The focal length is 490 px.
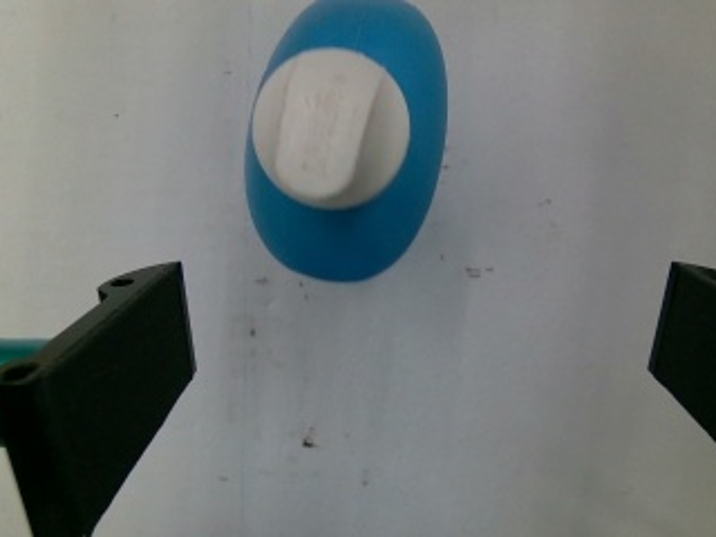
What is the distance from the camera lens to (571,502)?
0.961ft

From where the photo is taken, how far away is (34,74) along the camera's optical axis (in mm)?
296

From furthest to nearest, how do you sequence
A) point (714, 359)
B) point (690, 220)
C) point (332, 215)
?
point (690, 220)
point (332, 215)
point (714, 359)

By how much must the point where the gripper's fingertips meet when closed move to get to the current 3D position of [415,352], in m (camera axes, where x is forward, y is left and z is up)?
(0.180, -0.020, -0.043)

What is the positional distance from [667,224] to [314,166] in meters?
0.269

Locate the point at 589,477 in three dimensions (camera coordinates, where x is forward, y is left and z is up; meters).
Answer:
(0.291, -0.143, -0.129)

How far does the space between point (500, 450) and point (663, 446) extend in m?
0.101

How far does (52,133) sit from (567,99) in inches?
12.09

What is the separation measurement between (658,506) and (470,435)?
12.6cm

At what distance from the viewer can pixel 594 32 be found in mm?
277

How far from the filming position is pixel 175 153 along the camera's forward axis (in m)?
0.294

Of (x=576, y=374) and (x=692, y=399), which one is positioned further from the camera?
(x=576, y=374)

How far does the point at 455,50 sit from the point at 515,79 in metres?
0.039

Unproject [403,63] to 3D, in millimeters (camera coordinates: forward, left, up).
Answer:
(117, -11, 50)

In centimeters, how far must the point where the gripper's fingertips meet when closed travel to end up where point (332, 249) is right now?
2.6

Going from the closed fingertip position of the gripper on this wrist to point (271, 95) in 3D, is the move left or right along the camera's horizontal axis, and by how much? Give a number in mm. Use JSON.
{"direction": "left", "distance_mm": 32}

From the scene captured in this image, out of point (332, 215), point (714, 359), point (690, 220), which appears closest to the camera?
point (714, 359)

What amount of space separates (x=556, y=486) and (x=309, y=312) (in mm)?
186

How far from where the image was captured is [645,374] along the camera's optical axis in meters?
0.286

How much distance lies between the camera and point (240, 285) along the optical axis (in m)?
0.296

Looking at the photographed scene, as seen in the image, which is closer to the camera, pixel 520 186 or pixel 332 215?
pixel 332 215

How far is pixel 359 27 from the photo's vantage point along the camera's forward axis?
0.393 feet

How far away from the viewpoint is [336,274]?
0.130 m

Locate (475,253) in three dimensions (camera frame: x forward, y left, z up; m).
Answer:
(0.288, -0.070, 0.009)

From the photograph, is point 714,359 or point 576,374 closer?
point 714,359

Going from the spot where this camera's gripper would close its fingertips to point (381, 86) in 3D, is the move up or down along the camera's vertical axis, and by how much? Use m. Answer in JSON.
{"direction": "up", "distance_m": 0.044}

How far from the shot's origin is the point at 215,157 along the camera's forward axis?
29.3 cm
